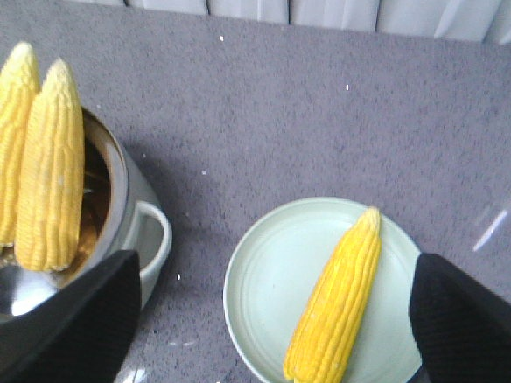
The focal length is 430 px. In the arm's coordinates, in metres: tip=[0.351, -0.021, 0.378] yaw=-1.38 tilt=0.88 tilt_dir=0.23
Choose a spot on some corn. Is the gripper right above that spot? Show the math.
Corn: pixel (319, 350)
Spot straight below the gripper: (292, 371)
Gap right in the image: about 0.022 m
Gap up in the image: about 0.016 m
Image right, in the arm's axes = (cos(yaw), sin(yaw)) = (cos(-1.38), sin(-1.38)) = (0.190, -0.982)
Image up, in the arm's axes = (-sin(yaw), cos(yaw)) = (0.982, 0.190)
Move = gap right * image right + gap up * image up = 0.022 * (0.190, -0.982) + 0.016 * (0.982, 0.190) = (0.020, -0.019) m
New position = tip + move = (0.351, -0.021) + (0.020, -0.019) = (0.371, -0.040) m
Length of the move = sqrt(0.020^2 + (-0.019)^2) = 0.028 m
Lined up (within 0.02 m)? 0.028 >= 0.02, so no
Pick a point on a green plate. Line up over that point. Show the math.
Green plate: pixel (278, 259)
Spot straight below the gripper: (292, 371)
Gap right in the image: about -0.014 m
Gap up in the image: about 0.106 m
Image right, in the arm's axes = (cos(yaw), sin(yaw)) = (cos(-1.38), sin(-1.38)) = (0.190, -0.982)
Image up, in the arm's axes = (-sin(yaw), cos(yaw)) = (0.982, 0.190)
Move = gap right * image right + gap up * image up = -0.014 * (0.190, -0.982) + 0.106 * (0.982, 0.190) = (0.101, 0.034) m
New position = tip + move = (0.351, -0.021) + (0.101, 0.034) = (0.452, 0.013) m
Length of the move = sqrt(0.101^2 + 0.034^2) = 0.107 m
Lined up to begin with (within 0.02 m)? 0.107 >= 0.02, so no
